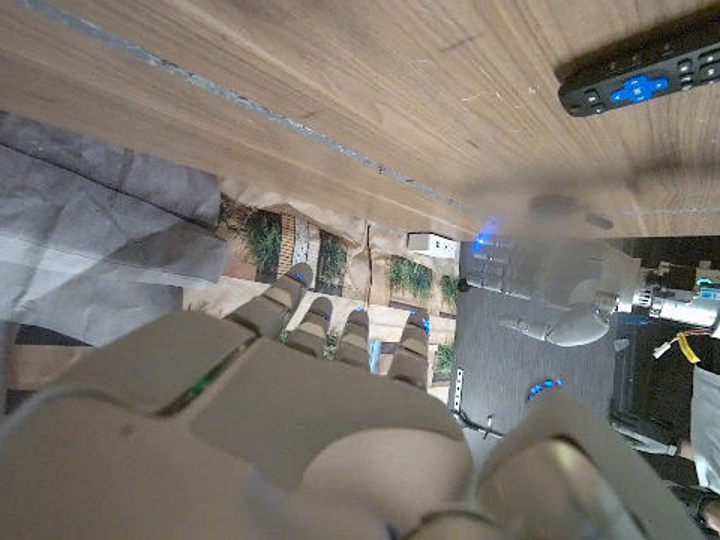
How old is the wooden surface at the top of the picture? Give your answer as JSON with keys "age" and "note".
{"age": null, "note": "The photo can't show how old the wooden surface is."}
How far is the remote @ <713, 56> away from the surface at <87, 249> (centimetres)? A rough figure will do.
62 centimeters
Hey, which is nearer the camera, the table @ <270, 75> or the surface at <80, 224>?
the table @ <270, 75>
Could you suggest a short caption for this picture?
Robot hands beside a wooden surface
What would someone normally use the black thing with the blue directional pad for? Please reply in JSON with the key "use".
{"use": "controlling a TV or streaming device from a distance"}
